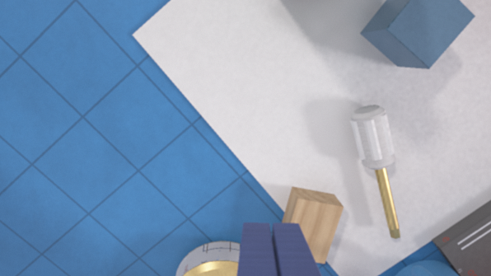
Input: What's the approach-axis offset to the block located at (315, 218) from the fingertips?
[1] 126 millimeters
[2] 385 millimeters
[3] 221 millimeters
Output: 1
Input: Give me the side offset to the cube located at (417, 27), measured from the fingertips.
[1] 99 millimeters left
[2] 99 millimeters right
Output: 2
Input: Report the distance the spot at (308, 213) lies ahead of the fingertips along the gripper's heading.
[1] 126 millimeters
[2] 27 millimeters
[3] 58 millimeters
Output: 1
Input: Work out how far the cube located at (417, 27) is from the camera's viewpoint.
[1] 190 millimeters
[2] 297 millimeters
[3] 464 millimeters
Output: 1
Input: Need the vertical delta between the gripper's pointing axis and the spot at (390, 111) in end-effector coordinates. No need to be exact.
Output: 18 millimeters up
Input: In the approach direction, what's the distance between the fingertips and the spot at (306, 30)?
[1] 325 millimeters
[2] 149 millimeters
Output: 2
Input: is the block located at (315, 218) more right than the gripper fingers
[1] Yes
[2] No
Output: 1
